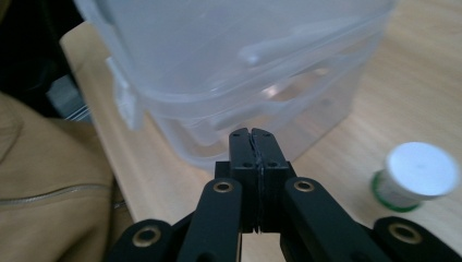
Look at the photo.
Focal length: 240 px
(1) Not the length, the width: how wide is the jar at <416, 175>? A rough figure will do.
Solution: 4 centimetres.
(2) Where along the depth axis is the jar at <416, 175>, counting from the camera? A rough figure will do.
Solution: 16 centimetres.
